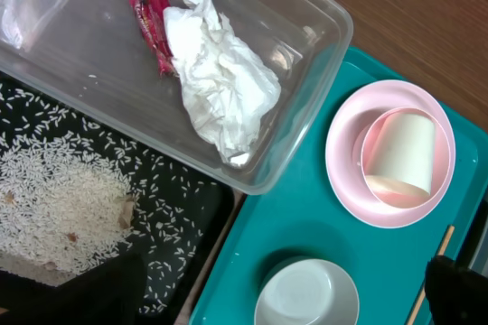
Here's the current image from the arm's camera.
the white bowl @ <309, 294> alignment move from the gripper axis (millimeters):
28 to the right / 237 down
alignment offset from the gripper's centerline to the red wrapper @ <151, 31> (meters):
0.130 to the left / 0.064 up
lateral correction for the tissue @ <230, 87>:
left
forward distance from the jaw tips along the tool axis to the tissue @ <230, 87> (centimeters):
22.9
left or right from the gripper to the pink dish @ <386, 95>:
right
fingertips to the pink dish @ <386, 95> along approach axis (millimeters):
307
